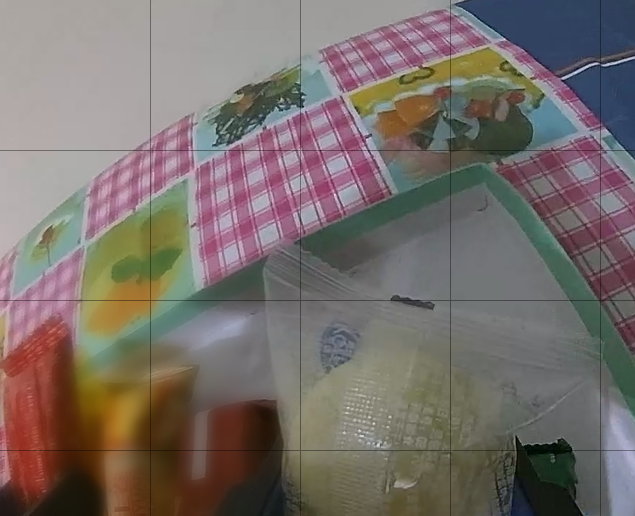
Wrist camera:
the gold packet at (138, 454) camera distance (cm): 16.9
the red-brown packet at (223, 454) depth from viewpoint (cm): 15.6
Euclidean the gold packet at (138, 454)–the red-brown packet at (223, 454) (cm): 4.7
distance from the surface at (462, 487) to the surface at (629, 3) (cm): 44.8
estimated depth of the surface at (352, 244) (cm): 21.5
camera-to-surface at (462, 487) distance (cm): 7.9
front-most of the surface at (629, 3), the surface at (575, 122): surface at (575, 122)
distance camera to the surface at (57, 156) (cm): 38.0
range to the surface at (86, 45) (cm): 32.0
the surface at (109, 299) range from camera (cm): 29.5
